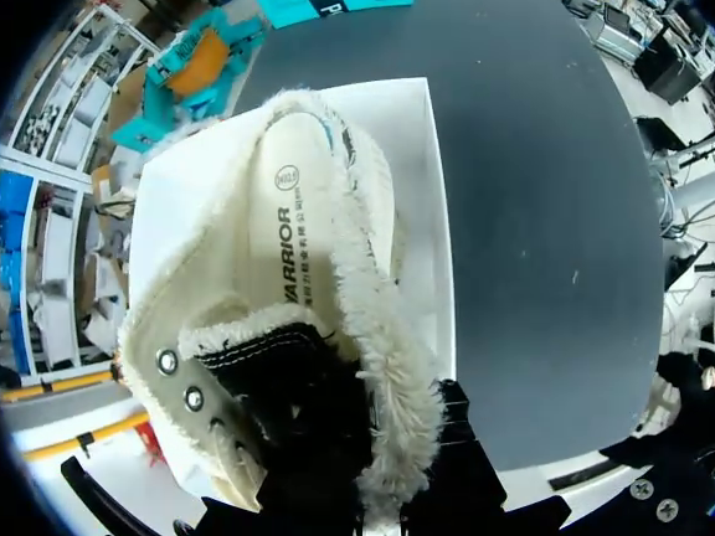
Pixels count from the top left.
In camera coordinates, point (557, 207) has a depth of 0.232 m.
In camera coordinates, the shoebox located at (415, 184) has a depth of 0.262 m.
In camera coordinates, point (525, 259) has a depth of 0.240 m.
